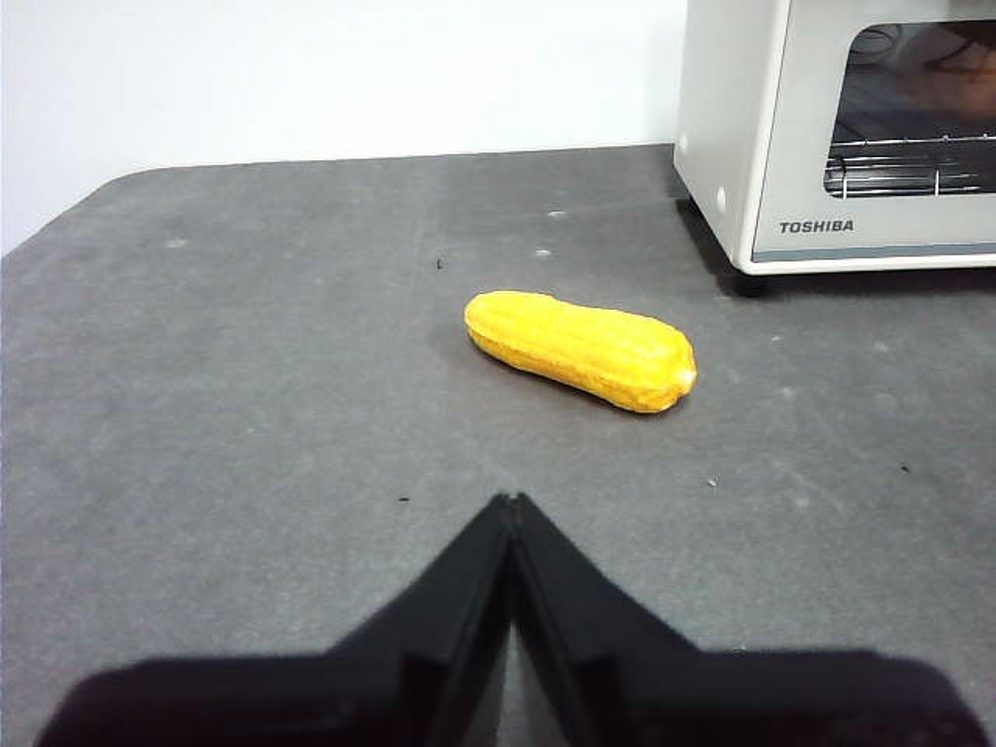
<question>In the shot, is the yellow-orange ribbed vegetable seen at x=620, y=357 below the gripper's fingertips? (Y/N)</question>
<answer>N.</answer>
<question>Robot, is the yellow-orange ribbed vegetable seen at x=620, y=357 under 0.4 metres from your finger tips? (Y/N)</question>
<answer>Y.</answer>
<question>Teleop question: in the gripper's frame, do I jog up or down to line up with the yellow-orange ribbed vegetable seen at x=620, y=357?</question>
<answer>Down.</answer>
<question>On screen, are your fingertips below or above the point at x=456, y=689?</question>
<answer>Above.</answer>
